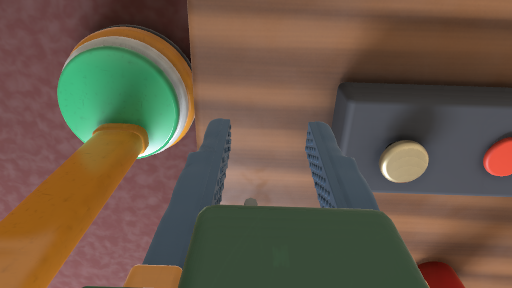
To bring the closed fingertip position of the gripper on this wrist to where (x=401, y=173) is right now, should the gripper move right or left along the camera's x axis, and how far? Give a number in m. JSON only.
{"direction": "right", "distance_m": 0.105}

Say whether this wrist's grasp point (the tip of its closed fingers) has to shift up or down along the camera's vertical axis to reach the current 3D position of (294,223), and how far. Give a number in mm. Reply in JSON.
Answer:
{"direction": "down", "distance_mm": 17}

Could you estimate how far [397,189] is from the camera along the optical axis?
27.5 cm

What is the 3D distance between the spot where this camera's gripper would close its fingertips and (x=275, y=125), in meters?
0.130

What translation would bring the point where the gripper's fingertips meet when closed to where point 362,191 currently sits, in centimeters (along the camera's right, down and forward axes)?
(3.0, 2.2, -6.0)

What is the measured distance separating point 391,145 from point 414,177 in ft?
0.107

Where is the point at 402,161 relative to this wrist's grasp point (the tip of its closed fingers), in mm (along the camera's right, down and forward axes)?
(104, 18, 68)

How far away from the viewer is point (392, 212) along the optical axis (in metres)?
0.344

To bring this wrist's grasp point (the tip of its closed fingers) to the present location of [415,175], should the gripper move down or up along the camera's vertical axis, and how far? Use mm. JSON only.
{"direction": "down", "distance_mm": 30}

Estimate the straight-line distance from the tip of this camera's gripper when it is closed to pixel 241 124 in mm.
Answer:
131

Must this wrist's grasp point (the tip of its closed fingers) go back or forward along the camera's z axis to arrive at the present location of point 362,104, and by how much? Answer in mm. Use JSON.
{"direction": "forward", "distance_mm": 70}

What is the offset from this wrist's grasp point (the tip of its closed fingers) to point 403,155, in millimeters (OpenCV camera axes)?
(103, 14, 65)

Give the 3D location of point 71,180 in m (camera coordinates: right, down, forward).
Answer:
(-0.404, 0.080, 0.686)

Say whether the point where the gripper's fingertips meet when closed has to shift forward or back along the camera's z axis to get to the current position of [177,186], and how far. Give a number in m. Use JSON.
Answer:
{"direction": "back", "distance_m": 0.060}

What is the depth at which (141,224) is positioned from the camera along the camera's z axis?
139.0cm

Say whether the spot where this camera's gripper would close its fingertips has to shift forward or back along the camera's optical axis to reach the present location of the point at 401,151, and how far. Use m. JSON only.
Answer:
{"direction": "forward", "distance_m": 0.064}

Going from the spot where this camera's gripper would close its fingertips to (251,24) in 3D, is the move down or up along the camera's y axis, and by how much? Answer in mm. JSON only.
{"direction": "up", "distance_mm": 92}

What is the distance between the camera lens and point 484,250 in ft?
1.208

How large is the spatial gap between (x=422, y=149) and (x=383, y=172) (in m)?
0.032

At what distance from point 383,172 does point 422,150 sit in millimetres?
32
